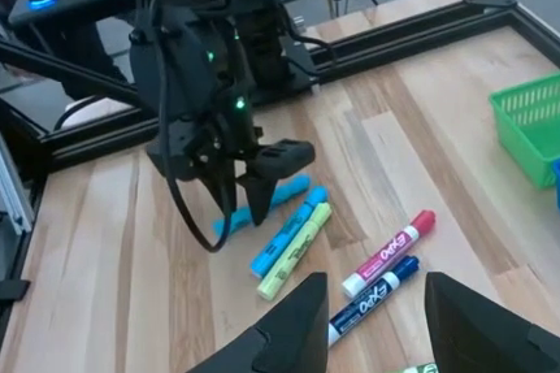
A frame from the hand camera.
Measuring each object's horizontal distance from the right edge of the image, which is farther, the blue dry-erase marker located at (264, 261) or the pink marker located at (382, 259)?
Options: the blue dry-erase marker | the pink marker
the blue dry-erase marker
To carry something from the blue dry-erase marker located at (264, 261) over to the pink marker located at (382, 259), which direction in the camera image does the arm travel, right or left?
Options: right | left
right
